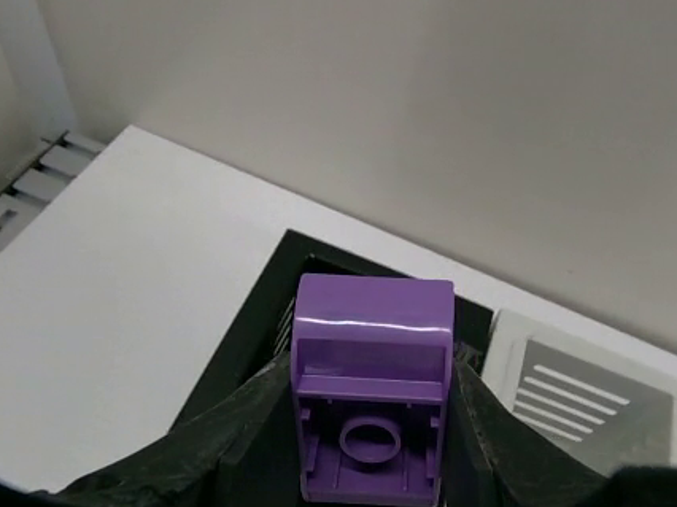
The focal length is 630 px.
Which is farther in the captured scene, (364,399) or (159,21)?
(159,21)

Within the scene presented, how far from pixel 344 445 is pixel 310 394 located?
1.8 centimetres

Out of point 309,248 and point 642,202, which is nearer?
point 309,248

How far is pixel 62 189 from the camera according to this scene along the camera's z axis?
471mm

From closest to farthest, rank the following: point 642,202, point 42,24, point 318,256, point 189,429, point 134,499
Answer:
point 134,499, point 189,429, point 318,256, point 642,202, point 42,24

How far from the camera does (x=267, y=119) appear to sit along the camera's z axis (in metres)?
0.457

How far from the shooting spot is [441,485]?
14.1cm

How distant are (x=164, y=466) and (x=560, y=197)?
36.5 centimetres

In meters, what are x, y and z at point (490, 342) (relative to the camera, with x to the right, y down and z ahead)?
(0.071, 0.041, 0.284)

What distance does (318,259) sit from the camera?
0.299 meters

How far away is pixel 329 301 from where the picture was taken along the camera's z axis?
0.419 feet

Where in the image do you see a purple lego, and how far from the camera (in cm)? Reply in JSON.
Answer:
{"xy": [369, 398], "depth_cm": 12.5}

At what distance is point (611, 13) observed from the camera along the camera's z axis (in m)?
0.312

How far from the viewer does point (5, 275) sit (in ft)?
1.374

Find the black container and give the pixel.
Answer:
(242,387)

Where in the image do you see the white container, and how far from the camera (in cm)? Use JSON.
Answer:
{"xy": [588, 398], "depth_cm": 29.9}

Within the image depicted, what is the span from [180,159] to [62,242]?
4.38 inches

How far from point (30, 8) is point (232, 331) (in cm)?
33.8

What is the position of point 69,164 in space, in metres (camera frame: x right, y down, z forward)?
(-0.206, -0.067, 0.505)

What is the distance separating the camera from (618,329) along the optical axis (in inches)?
18.18
